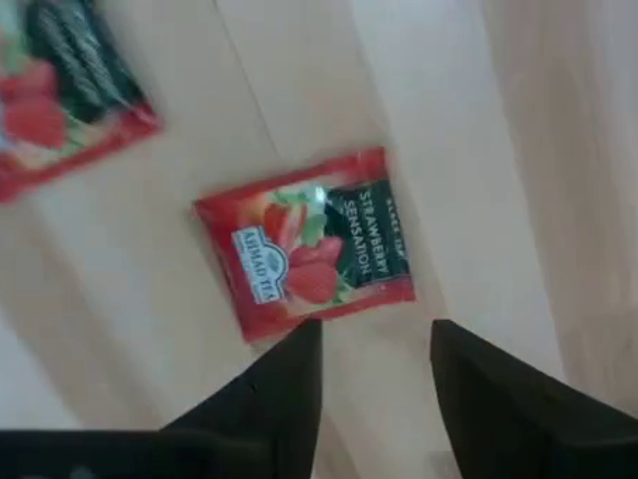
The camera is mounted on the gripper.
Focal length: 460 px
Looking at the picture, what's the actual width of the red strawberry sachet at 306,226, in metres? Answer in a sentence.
A gripper closing on the red strawberry sachet at 306,226 needs an opening of about 0.073 m.

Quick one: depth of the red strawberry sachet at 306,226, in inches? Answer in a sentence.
The red strawberry sachet at 306,226 is at a depth of 7.1 in.

